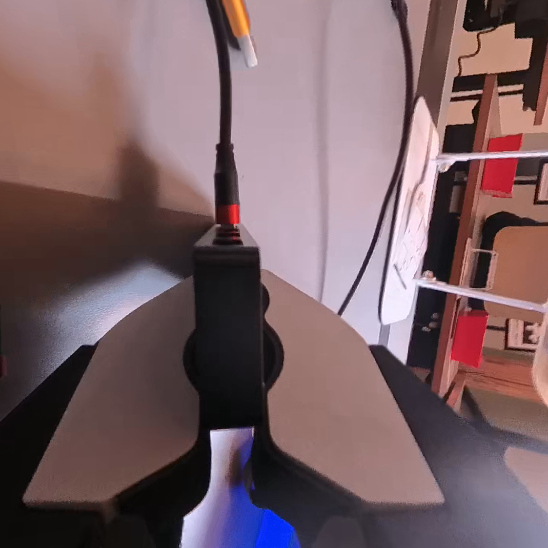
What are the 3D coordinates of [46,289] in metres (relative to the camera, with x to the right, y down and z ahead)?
(-0.060, 0.004, 0.103)

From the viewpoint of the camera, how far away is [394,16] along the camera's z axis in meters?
0.335

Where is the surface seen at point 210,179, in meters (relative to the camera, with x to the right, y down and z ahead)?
(-0.025, -0.036, 0.160)

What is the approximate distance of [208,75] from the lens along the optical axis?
5.99 inches

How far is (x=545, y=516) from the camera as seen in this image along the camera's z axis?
0.209 ft

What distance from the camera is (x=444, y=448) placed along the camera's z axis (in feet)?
0.239

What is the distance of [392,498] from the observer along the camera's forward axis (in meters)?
0.064

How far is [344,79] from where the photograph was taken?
0.264 m

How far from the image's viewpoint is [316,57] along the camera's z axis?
0.226 m

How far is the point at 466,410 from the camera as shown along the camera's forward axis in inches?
92.68

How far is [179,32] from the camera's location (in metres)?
0.137

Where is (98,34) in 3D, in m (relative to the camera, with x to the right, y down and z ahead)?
(-0.047, -0.063, 0.110)
